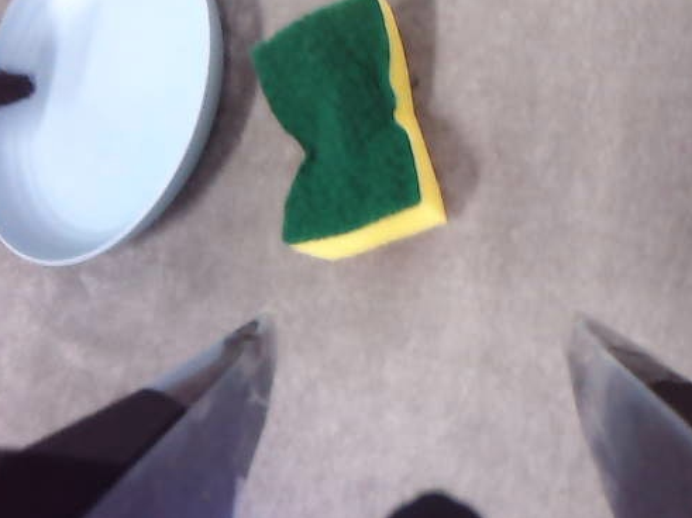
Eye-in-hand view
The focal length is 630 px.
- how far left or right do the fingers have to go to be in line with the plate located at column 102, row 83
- Left by 19.2 centimeters
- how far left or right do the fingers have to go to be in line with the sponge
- Left by 3.2 centimeters
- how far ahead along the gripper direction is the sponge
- 13.9 centimeters
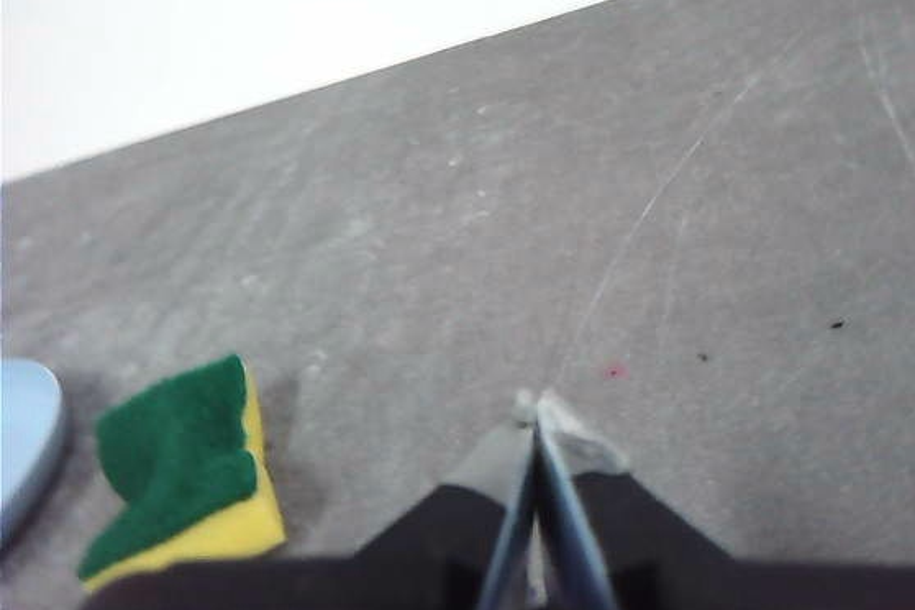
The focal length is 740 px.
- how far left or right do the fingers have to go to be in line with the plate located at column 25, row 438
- Left by 25.6 centimeters
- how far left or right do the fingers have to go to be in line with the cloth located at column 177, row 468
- Left by 13.7 centimeters
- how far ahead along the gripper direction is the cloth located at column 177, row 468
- 12.2 centimeters
